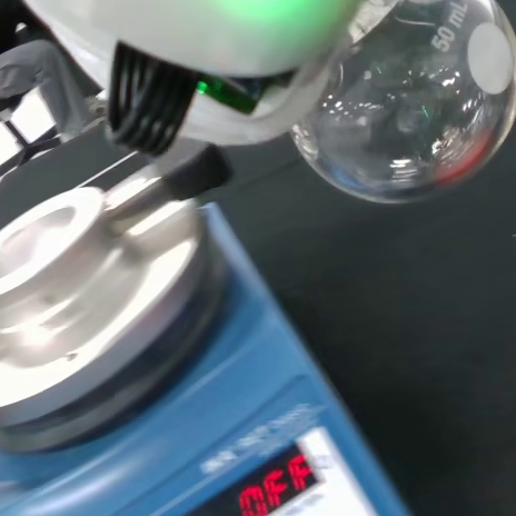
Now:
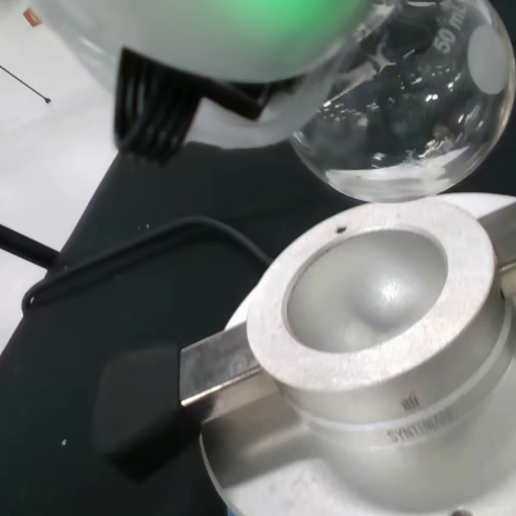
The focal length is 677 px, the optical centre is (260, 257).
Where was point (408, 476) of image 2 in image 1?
[53, 347]
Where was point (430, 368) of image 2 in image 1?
[55, 272]
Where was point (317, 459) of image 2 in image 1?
[7, 358]
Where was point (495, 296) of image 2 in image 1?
[100, 228]
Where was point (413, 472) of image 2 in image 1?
[56, 344]
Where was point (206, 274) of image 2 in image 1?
hidden
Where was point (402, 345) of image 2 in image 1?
[40, 263]
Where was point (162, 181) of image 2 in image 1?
out of view
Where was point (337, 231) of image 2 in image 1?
[30, 219]
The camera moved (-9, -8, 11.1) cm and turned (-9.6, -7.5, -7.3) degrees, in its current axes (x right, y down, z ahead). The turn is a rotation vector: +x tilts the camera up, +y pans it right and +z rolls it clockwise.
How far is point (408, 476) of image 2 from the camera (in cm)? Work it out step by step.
Match in image 1: (53, 347)
Lens distortion: small
Corrected for the turn = (53, 347) rotated by (9.6, 7.5, 7.3) degrees = (145, 212)
Shift in y = 212 − 476 = -264 px
Pixels from centre = 212 − 257 = -45 px
Depth = (focal length × move down − pixels from centre × move ahead) ÷ shift = (677 × (-8) − (-45) × 11.1) ÷ (-264) = (-5416 − (-499.5)) ÷ (-264) = -4916.5 ÷ (-264) = 18.6 cm
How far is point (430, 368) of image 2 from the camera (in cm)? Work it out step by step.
Match in image 1: (55, 272)
Lens distortion: small
Corrected for the turn = (55, 272) rotated by (9.6, 7.5, 7.3) degrees = (153, 139)
Shift in x = 153 − 430 = -277 px
Pixels from centre = 153 − 260 = -107 px
Depth = (focal length × move right − pixels from centre × move ahead) ÷ shift = (677 × (-9) − (-107) × 11.1) ÷ (-277) = (-6093 − (-1187.7)) ÷ (-277) = -4905.3 ÷ (-277) = 17.7 cm
